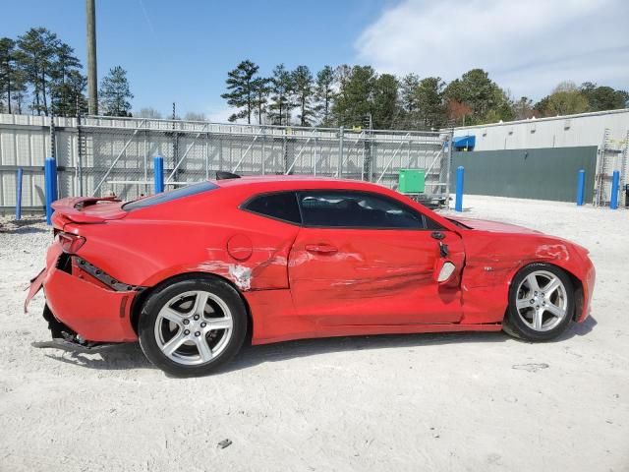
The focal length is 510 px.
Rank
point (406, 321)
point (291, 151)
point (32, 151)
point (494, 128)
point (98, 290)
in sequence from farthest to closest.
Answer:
point (494, 128) → point (291, 151) → point (32, 151) → point (406, 321) → point (98, 290)

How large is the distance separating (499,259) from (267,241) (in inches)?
77.5

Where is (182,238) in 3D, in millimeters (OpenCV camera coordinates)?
(-931, 17, 3562)

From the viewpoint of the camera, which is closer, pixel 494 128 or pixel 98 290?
pixel 98 290

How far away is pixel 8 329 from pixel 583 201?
78.7 feet

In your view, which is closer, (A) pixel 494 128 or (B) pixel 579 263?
(B) pixel 579 263

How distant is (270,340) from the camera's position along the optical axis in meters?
3.78

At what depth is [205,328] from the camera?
358cm

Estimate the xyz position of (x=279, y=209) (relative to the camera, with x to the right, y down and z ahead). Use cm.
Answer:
(-27, -20, 389)

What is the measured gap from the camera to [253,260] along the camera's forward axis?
364 centimetres

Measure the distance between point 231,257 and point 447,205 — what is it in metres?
14.7

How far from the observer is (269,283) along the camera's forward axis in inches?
145

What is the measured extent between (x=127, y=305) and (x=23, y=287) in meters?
3.30

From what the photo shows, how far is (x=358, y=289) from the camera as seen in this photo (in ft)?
12.8

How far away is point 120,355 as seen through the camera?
4.00m

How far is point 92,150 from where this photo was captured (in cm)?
1355

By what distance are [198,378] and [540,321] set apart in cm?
290

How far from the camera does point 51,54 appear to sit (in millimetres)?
54312

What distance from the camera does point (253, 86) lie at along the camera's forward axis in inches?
2260

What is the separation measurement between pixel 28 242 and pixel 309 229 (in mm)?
7091

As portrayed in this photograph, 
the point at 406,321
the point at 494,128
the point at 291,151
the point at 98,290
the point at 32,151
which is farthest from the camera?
the point at 494,128

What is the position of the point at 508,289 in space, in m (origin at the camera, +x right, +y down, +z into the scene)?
(1.64, 0.45, 4.27)

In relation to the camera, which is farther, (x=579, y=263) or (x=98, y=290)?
(x=579, y=263)
